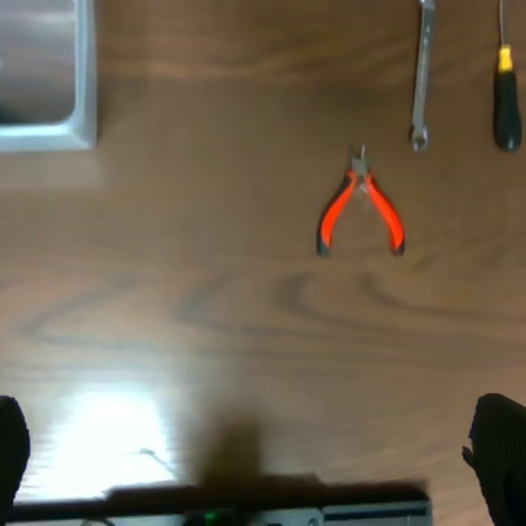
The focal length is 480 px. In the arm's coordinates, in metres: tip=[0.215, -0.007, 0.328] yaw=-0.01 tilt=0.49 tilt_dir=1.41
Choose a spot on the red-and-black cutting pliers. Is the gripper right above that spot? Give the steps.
Red-and-black cutting pliers: pixel (358, 177)
Where the gripper would land: (212, 318)
Error right in the image: about 0.135 m
Error up in the image: about 0.131 m
Image right, in the arm's axes = (cos(yaw), sin(yaw)) = (cos(-0.01), sin(-0.01)) = (1.000, -0.010)
Image up, in the arm's axes = (-sin(yaw), cos(yaw)) = (0.010, 1.000)
Move = error right * image right + error up * image up = 0.135 * (1.000, -0.010) + 0.131 * (0.010, 1.000) = (0.136, 0.130) m
Target = tip + move = (0.215, -0.007) + (0.136, 0.130) = (0.351, 0.123) m
Length of the move = sqrt(0.136^2 + 0.130^2) = 0.188 m
Lined up (within 0.02 m)? 0.188 >= 0.02, so no
